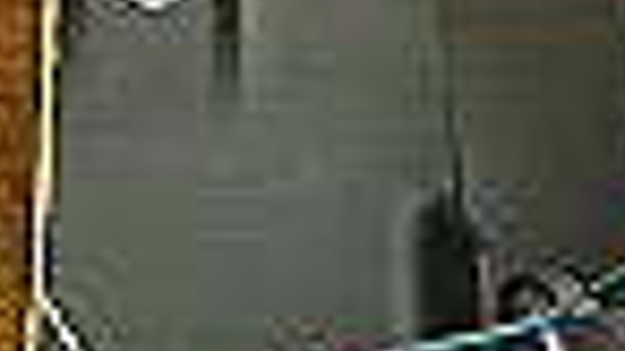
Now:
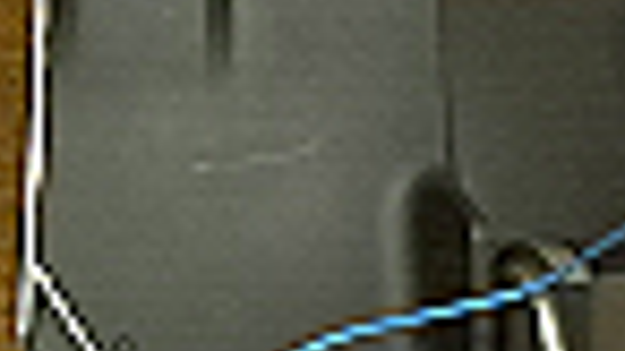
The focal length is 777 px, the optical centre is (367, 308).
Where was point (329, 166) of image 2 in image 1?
[336, 196]
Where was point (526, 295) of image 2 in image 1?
[533, 328]
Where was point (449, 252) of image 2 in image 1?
[457, 284]
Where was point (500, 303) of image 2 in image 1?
[507, 337]
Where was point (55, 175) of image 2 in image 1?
[63, 205]
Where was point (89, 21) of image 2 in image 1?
[98, 51]
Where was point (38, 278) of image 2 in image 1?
[46, 311]
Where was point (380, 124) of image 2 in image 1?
[387, 153]
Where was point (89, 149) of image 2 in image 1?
[98, 181]
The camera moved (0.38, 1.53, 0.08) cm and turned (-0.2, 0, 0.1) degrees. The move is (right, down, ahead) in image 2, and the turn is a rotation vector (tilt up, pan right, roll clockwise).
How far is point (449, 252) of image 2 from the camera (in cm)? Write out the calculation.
In image 1: (457, 284)
Lens distortion: small
Without the rotation = (457, 284) rotated by (0.2, 0, -0.1) degrees = (457, 281)
Shift in y = 281 - 252 = 29 px
Pixels from centre = 281 - 308 = -27 px
Depth = (focal length * move down - pixels from centre * move ahead) / shift = (777 * 1.53 - (-27) * 0.08) / 29 = (1188.81 - (-2.16)) / 29 = 1190.97 / 29 = 41.1 cm
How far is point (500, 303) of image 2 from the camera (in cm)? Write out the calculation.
In image 1: (507, 337)
Lens distortion: small
Without the rotation = (507, 337) rotated by (0.2, 0, -0.1) degrees = (507, 334)
Shift in y = 334 - 303 = 31 px
Pixels from centre = 334 - 308 = 26 px
Depth = (focal length * move down - pixels from centre * move ahead) / shift = (777 * 1.53 - 26 * 0.08) / 31 = (1188.81 - 2.08) / 31 = 1186.73 / 31 = 38.3 cm
